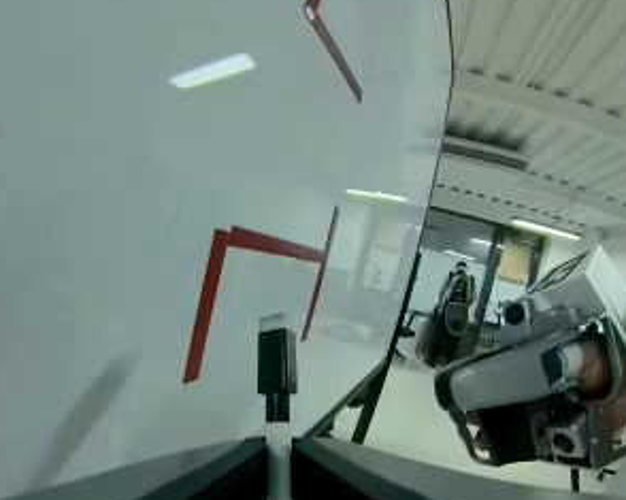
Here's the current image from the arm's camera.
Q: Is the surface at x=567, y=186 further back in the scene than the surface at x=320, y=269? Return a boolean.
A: true
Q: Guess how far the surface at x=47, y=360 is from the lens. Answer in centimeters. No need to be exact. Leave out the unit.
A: 8
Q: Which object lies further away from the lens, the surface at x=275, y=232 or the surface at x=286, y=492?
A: surface at x=275, y=232
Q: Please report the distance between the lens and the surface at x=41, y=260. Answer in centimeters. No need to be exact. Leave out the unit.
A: 8
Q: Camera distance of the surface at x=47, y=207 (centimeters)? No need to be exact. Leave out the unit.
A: 8
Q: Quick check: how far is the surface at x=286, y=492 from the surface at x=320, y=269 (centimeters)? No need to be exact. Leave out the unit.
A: 20
